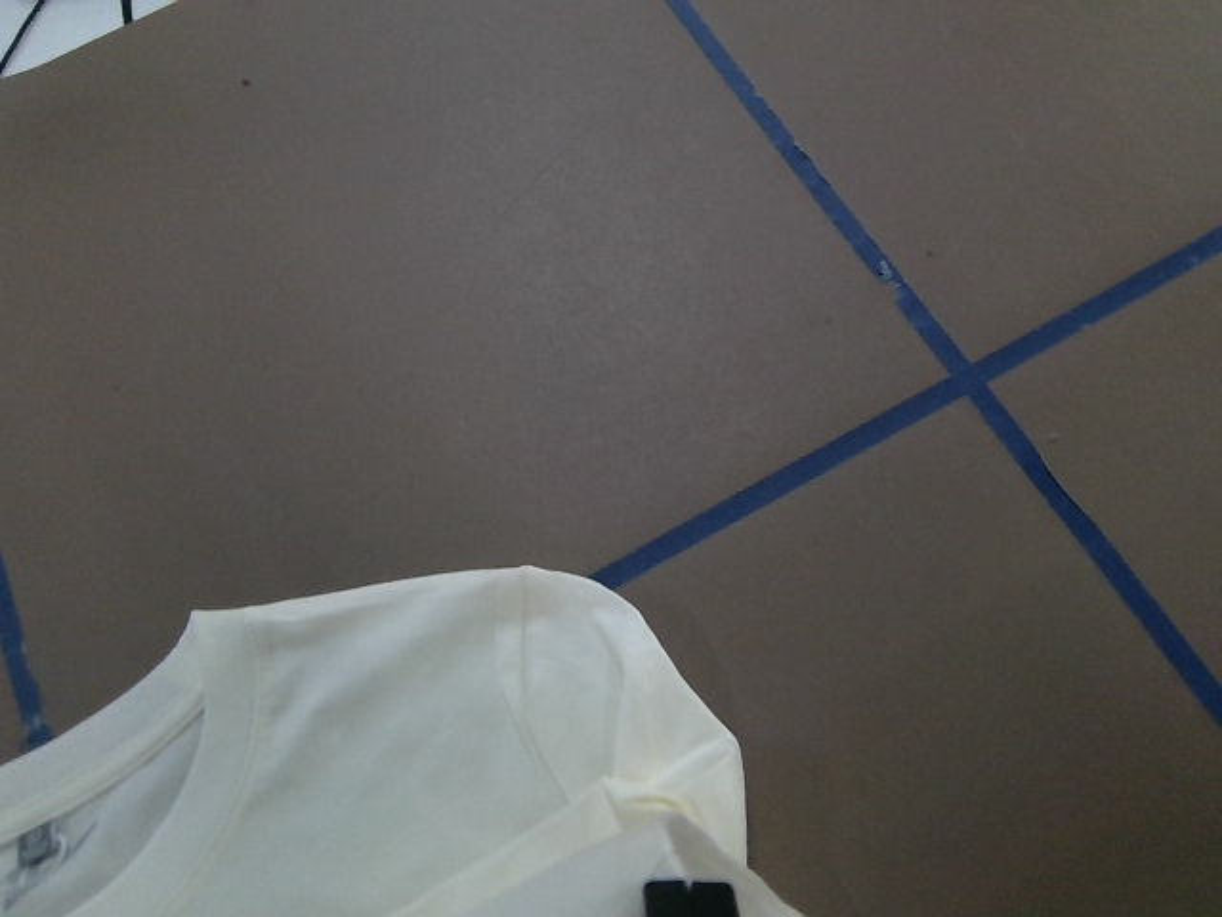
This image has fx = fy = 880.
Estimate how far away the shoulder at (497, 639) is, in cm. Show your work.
Real size ~ 15.1 cm
Edge pixels: (264, 659), (647, 627)
Size in the image = sqrt((647 - 264)**2 + (659 - 627)**2) = 384 px
Depth = focal length * real size / size in the image = 880 * 15.1 / 384 = 34.6 cm
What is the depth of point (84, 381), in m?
0.402
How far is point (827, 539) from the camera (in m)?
0.344
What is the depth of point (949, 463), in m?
0.351
